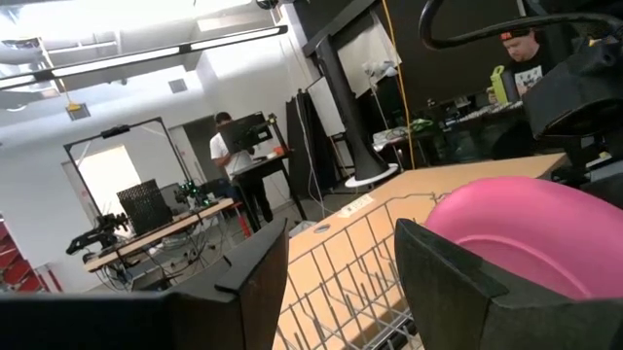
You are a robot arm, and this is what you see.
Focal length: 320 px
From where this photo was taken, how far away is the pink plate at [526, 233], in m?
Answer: About 0.199 meters
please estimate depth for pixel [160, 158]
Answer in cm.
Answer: About 344.2 centimeters
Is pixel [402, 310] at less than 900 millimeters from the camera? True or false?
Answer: True
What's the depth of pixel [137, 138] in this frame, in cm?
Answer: About 335.5 centimeters
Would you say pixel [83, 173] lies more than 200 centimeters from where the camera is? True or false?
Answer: True
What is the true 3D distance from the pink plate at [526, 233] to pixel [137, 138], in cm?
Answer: About 377.9 centimeters
